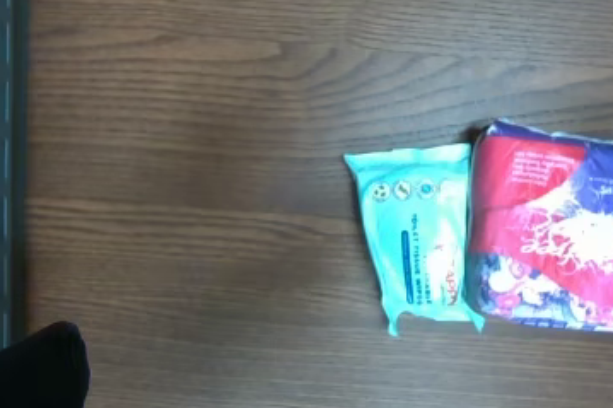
In order to align with the teal packet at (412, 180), should the arm translate left or right?
Right
How far forward along the gripper's axis does the teal packet sit relative to the gripper's fingertips?
~26.2 centimeters
